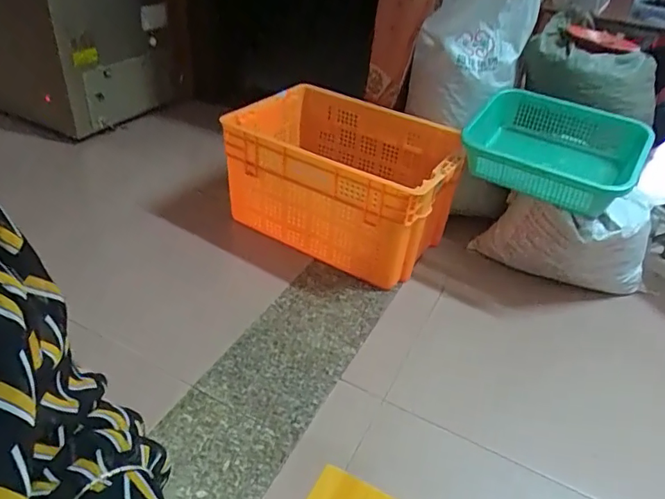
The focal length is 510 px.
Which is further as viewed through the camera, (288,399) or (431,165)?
(431,165)

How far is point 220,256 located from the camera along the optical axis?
1464 millimetres

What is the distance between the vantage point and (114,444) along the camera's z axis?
30.8 cm

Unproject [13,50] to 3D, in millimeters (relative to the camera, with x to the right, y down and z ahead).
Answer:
(-1026, -638, 1643)

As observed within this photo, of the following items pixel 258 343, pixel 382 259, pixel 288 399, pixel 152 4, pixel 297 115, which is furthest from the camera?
pixel 152 4

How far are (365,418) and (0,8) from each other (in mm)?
1646

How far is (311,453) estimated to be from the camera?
1.083 metres

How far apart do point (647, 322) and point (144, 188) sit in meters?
1.566

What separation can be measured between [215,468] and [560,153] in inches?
47.06

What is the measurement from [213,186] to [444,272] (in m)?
0.782

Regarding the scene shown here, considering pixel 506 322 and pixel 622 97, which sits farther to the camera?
pixel 622 97

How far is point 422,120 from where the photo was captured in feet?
4.877

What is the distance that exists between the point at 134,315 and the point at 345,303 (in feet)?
2.238

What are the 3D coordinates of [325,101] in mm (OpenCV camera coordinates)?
(-22, -448, 1542)

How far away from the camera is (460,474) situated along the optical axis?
3.325 feet

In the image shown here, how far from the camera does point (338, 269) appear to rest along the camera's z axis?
1.388 metres

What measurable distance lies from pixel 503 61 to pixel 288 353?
3.474 feet

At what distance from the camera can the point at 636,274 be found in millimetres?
1446

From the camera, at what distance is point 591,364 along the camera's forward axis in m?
1.287

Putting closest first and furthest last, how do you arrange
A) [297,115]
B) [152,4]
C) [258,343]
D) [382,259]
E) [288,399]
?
[288,399]
[258,343]
[382,259]
[297,115]
[152,4]

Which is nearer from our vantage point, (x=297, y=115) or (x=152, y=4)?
(x=297, y=115)

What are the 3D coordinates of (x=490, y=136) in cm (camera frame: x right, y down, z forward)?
(48.3, -34.4, 156.0)

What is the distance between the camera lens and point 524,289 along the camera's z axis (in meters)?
1.429
